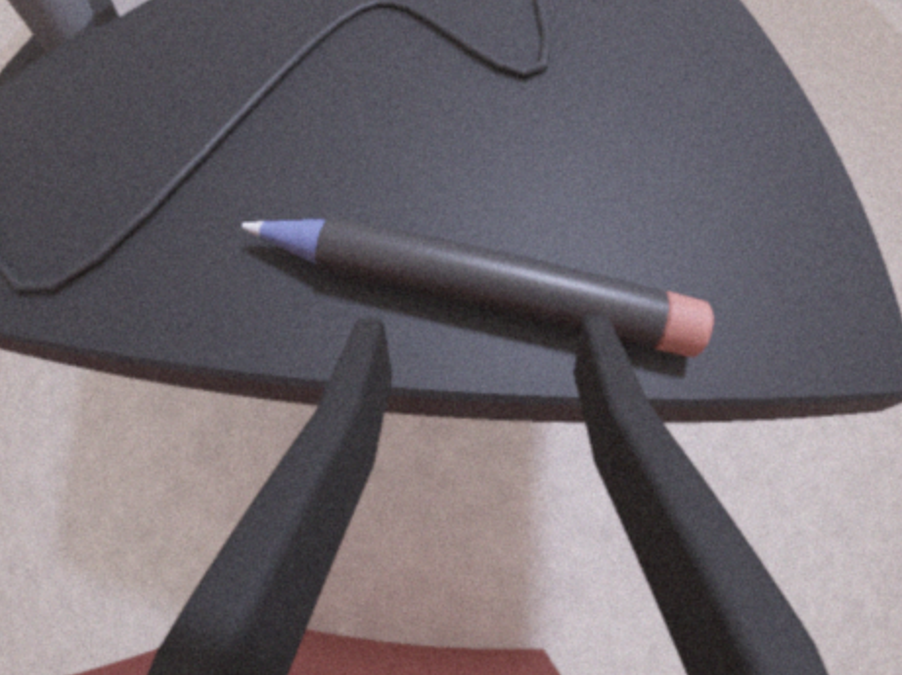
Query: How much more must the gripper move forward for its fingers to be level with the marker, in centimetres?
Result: ~2.5 centimetres
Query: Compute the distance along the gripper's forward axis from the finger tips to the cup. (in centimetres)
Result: ~22.5 centimetres
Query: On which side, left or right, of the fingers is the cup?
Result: left
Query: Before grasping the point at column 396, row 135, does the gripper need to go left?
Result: yes
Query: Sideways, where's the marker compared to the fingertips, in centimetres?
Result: 0.4 centimetres to the right
